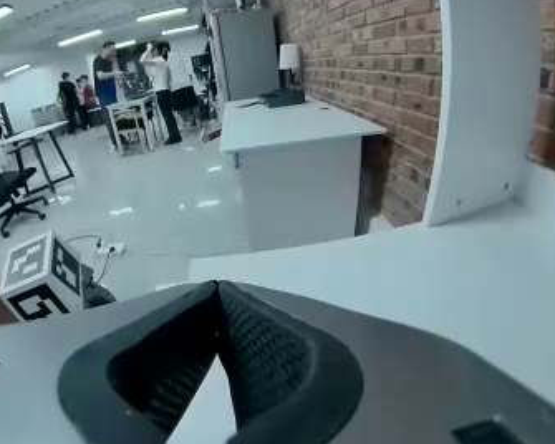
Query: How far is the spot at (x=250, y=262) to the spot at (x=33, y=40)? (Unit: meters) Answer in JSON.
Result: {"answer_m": 5.424}
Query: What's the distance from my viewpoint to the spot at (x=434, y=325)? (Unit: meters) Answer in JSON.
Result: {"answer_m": 0.254}
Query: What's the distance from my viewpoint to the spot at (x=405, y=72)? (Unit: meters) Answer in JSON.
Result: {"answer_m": 0.674}
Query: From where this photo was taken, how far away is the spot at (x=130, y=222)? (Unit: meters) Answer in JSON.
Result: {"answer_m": 1.674}
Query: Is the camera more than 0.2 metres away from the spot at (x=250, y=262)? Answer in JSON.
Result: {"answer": true}
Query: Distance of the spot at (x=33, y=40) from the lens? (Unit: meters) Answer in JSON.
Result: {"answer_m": 2.256}
